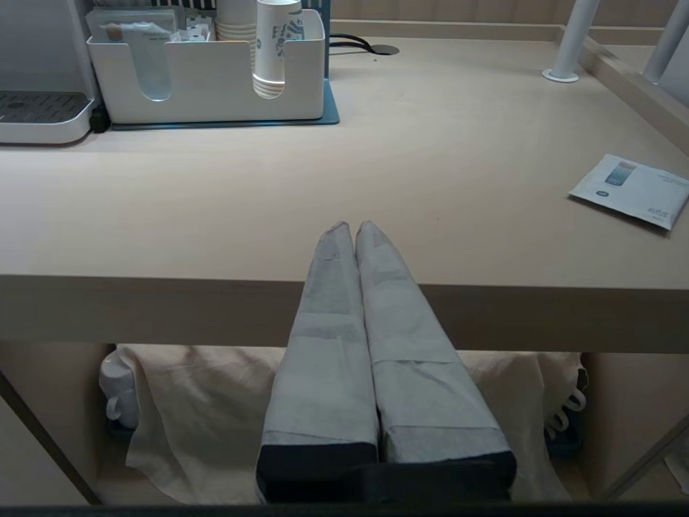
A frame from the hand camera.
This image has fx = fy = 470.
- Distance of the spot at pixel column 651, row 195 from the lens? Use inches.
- around 20.3 inches
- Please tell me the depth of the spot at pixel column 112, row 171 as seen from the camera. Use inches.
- around 20.0 inches
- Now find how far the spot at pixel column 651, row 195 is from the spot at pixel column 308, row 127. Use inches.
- around 15.6 inches
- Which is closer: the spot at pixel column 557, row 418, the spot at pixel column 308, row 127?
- the spot at pixel column 308, row 127
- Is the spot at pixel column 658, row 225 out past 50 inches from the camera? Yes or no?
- no
